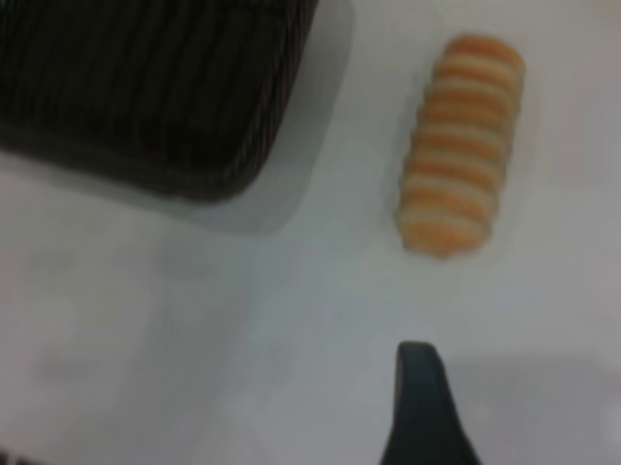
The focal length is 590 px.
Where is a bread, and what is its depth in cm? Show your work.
Position in the image: (464, 145)
Endpoints: (434, 256), (487, 36)
Size in pixels = sqrt((487 - 434)**2 + (256 - 36)**2) = 226 px
True size ~ 14.9 cm
Depth = focal length * true size / size in pixels = 590 * 14.9 / 226 = 38.9 cm
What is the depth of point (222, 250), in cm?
42.6
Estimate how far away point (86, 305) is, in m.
0.435
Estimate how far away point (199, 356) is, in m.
0.410
